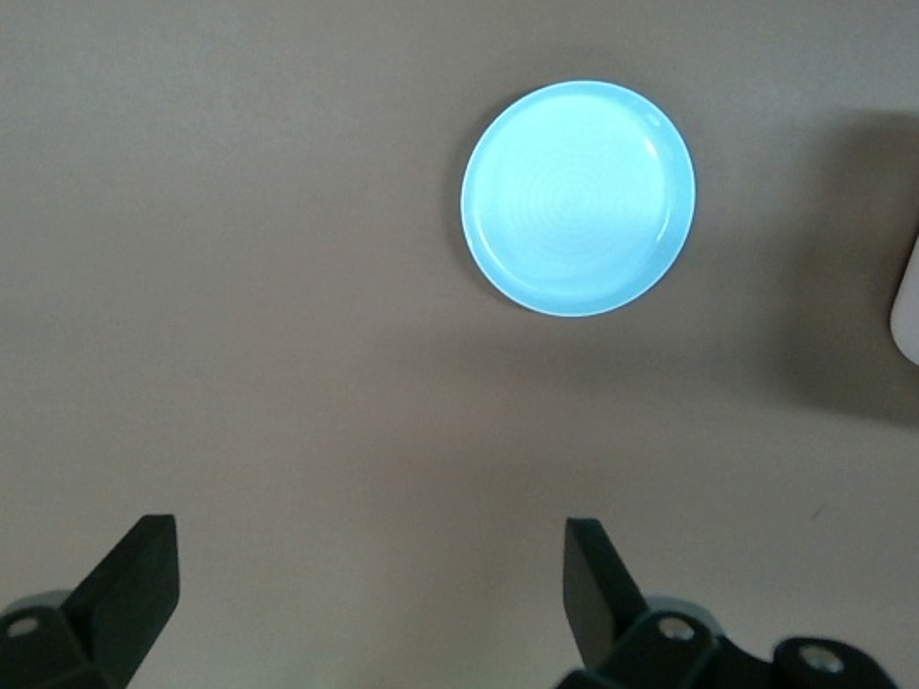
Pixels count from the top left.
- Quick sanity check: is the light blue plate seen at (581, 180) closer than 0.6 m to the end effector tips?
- yes
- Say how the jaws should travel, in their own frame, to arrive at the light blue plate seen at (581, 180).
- right by 0.147 m, up by 0.132 m and forward by 0.381 m
